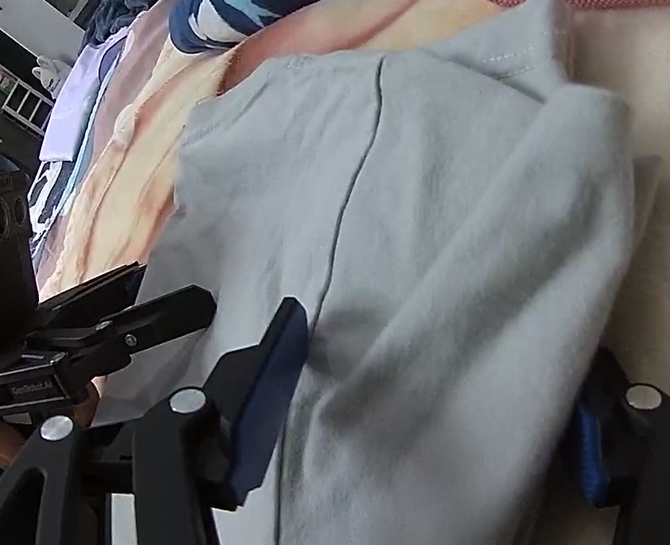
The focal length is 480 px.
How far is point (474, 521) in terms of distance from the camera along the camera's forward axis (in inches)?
3.20

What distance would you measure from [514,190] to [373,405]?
0.179 feet

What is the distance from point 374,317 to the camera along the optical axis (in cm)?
11.8

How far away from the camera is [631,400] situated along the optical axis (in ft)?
0.232

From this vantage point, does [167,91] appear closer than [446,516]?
No

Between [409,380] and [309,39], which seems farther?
[309,39]

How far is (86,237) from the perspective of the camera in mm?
455

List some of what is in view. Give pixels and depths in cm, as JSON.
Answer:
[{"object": "grey garment", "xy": [425, 208], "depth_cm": 11.9}]

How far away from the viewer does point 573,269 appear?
82 millimetres

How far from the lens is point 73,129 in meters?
0.912

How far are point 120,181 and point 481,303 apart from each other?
0.422 metres

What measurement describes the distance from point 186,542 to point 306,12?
0.922 feet

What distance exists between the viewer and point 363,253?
0.128 metres

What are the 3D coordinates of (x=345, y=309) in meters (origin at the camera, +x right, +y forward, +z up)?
(0.003, 0.125, -0.010)

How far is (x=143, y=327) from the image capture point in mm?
187

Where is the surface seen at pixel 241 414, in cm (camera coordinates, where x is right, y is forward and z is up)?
(-1.8, 8.6, -2.7)

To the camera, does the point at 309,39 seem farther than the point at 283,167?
Yes

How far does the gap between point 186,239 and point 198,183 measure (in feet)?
0.092
